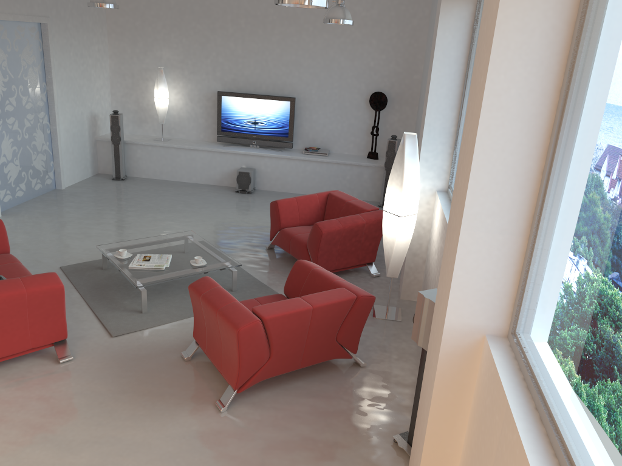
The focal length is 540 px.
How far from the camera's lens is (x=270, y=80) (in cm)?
933

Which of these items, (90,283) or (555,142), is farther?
(90,283)

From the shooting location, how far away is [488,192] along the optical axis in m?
2.39

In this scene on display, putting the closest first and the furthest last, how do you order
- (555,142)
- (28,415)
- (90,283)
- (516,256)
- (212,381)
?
(555,142)
(516,256)
(28,415)
(212,381)
(90,283)

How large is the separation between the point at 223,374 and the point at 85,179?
21.4 ft

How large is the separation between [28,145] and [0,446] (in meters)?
5.58

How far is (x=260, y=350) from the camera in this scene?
3702 mm

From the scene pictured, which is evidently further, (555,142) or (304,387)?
(304,387)

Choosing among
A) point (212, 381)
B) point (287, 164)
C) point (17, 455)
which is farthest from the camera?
point (287, 164)

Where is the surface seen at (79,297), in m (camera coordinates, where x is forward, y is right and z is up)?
(5.20, -2.23, -0.62)

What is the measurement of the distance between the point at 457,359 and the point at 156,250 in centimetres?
384

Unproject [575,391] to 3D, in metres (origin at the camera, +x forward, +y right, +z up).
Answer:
(1.81, 0.89, -0.53)

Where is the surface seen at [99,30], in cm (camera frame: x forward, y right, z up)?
(916, -360, 345)

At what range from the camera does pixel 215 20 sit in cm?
913

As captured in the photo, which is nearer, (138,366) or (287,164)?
(138,366)

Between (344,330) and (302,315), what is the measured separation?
1.62ft

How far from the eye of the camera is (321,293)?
3970mm

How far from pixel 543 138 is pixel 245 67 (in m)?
7.74

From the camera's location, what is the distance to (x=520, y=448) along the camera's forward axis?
6.25 ft

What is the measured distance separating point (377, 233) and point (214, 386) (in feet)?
9.04

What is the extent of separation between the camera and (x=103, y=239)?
6.65 m

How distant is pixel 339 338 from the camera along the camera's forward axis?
4.11m

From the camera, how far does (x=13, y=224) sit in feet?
22.8
